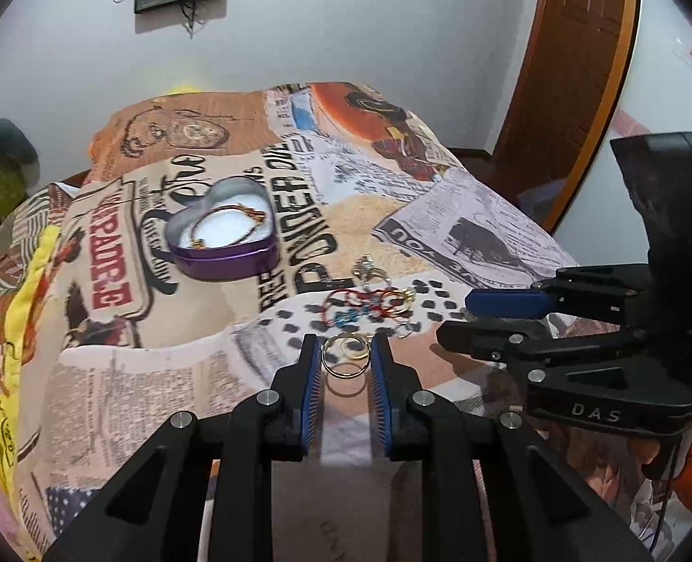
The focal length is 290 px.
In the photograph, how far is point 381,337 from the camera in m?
0.120

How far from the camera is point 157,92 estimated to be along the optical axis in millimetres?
880

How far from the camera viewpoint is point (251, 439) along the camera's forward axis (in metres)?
0.062

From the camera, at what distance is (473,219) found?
1.058 feet

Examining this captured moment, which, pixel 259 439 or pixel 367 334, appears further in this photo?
pixel 367 334

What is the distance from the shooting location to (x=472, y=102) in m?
1.586

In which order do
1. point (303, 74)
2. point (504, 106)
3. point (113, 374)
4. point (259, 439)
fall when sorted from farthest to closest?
1. point (504, 106)
2. point (303, 74)
3. point (113, 374)
4. point (259, 439)

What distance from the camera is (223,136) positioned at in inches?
18.45

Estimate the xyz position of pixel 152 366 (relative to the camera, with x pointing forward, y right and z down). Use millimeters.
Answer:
(158, -131, 59)

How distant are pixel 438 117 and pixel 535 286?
1893 mm

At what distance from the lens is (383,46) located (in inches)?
44.30

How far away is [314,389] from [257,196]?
0.205m

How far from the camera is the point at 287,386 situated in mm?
89

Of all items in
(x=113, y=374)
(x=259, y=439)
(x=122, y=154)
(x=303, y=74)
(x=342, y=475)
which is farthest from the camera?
(x=303, y=74)

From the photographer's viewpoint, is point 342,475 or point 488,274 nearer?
point 342,475

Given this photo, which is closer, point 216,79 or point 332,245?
point 332,245

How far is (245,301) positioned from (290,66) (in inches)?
53.65

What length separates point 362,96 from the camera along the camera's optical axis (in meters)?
0.642

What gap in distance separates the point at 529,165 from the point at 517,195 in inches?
10.09

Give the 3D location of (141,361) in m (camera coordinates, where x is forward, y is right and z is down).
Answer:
(0.159, -0.143, 0.058)

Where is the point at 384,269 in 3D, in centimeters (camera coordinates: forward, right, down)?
(21.2, 2.9, -0.9)

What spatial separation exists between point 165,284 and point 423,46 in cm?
173.4

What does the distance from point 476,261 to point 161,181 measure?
15.70 inches
